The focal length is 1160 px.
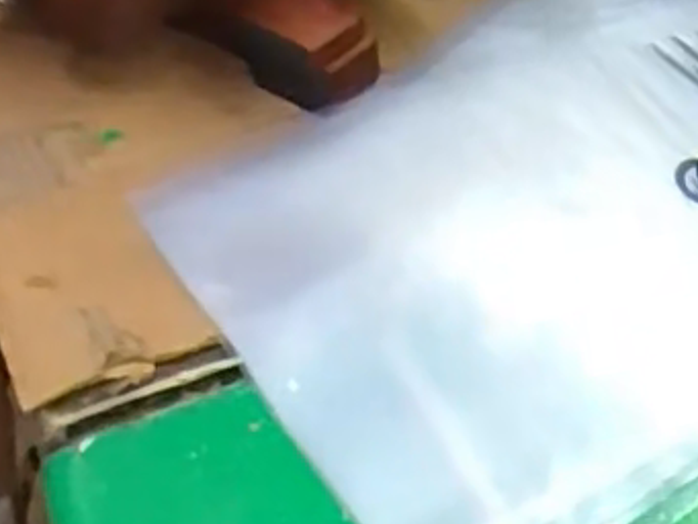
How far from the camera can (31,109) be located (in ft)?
2.162

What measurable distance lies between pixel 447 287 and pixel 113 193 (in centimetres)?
17.8

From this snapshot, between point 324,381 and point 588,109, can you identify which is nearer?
point 324,381

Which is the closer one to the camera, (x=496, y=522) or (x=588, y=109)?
(x=496, y=522)

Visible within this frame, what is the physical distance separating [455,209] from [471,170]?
31mm

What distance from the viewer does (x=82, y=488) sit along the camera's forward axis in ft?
1.589

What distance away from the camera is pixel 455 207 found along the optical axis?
57.7 cm

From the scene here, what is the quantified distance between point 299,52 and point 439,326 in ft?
0.610

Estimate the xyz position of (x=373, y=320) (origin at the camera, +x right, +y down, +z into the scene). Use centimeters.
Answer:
(1.2, 2.6, 52.9)

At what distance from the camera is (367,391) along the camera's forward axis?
51.2 centimetres

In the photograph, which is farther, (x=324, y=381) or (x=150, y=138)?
(x=150, y=138)

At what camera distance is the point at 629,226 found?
0.570 meters

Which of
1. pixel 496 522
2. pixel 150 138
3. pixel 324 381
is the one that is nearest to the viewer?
pixel 496 522

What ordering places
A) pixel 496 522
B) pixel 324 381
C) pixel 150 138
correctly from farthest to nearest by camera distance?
pixel 150 138, pixel 324 381, pixel 496 522

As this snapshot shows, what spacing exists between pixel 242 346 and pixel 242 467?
0.207 ft

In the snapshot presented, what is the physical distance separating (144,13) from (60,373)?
22.2 cm

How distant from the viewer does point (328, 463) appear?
491 mm

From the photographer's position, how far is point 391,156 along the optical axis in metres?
0.592

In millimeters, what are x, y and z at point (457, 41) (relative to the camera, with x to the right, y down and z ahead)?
(63, -129, 673)

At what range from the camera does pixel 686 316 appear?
53.2 centimetres

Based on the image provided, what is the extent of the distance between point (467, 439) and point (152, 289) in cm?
16.2

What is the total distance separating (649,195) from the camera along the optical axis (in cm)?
58.4

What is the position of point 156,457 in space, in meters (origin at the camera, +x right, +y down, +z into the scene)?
(-0.076, 0.078, 0.494)
